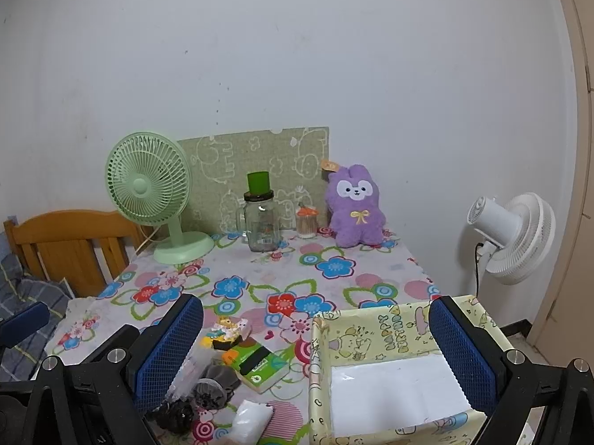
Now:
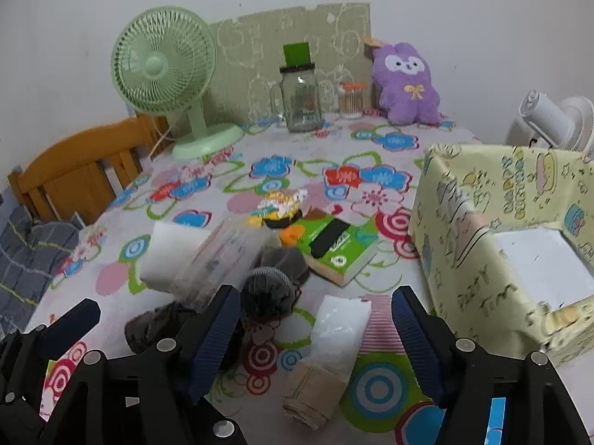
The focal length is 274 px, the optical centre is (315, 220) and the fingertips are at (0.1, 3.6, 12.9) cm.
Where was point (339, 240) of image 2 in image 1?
[259, 364]
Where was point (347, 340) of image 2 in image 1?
[252, 428]
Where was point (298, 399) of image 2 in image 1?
out of view
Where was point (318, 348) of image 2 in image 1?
[235, 429]
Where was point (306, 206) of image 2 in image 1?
[246, 331]
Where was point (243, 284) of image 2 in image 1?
[194, 387]
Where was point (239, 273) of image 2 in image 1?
[192, 380]
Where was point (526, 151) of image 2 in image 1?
[403, 307]
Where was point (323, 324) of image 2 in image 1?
[239, 417]
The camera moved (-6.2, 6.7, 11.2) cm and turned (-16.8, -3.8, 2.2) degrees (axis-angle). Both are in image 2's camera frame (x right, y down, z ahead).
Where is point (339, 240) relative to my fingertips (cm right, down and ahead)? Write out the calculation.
Same point in image 1: (259, 364)
Lens distortion: too large to triangulate
Depth ≈ 22.7 cm
Right of the camera = (x - centre x) · depth / focal length = (339 - 315) · 22.7 / 274 = 2.0 cm
Down from the camera = (y - centre y) · depth / focal length = (240 - 220) · 22.7 / 274 = 1.7 cm
From the fingertips = (right, down, depth) - fingertips = (2.0, 1.7, 22.7) - (0.1, 3.6, 12.9) = (1.9, -1.9, 9.8) cm
Would the fingertips close on that exact spot? no
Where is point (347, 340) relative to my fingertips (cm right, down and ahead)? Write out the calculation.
Same point in image 1: (252, 428)
Lens distortion: too large to triangulate
Depth ≈ 16.3 cm
Right of the camera ≈ 2.1 cm
Down from the camera ≈ 7.8 cm
From the fingertips = (right, down, depth) - fingertips = (2.1, 7.8, 16.3) - (0.1, 3.6, 12.9) = (2.0, 4.2, 3.4) cm
Would the fingertips close on that exact spot? no
